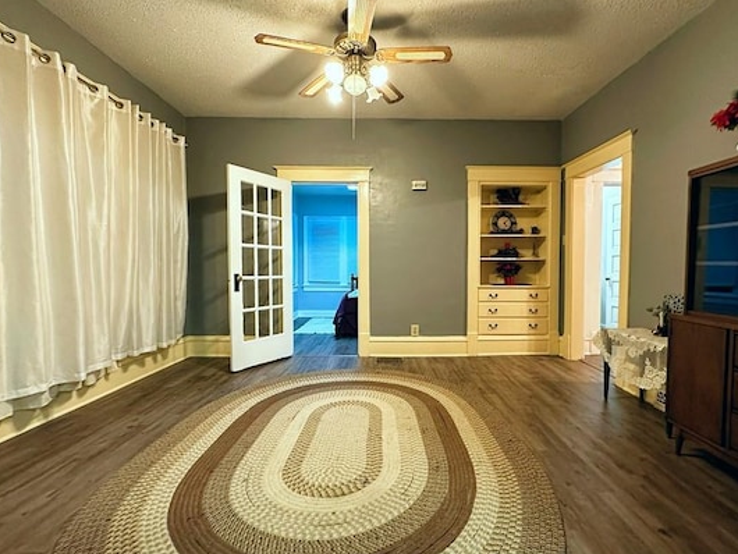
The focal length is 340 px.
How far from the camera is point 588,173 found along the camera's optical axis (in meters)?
3.21

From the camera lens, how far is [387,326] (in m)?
3.81

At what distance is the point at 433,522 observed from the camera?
1.27 meters

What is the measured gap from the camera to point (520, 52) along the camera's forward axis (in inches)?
96.0

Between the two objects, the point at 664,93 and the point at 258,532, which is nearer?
the point at 258,532

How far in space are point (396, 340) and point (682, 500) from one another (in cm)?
265

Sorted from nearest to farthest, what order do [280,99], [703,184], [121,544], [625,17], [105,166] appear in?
[121,544]
[703,184]
[625,17]
[105,166]
[280,99]

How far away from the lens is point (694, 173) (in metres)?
1.67

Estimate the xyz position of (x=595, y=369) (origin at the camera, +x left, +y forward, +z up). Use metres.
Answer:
(-2.15, 3.13, -0.88)

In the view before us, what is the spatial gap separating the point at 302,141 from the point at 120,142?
5.42ft

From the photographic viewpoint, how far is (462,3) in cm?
198

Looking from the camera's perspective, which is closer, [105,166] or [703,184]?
[703,184]

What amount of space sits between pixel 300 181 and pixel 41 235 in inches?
90.0

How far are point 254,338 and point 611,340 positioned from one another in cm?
307

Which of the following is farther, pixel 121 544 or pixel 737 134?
pixel 737 134

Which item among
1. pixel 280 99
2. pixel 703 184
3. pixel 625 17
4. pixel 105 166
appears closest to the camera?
pixel 703 184

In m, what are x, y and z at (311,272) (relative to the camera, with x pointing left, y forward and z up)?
(1.14, 7.02, 0.09)

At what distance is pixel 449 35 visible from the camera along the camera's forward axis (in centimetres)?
228

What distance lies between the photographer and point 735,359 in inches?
54.5

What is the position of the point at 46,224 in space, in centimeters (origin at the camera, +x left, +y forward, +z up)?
(185, 209, 30)

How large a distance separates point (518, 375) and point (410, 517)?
6.86 feet

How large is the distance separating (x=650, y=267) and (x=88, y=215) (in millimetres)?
3907

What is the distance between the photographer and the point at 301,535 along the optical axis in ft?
4.10
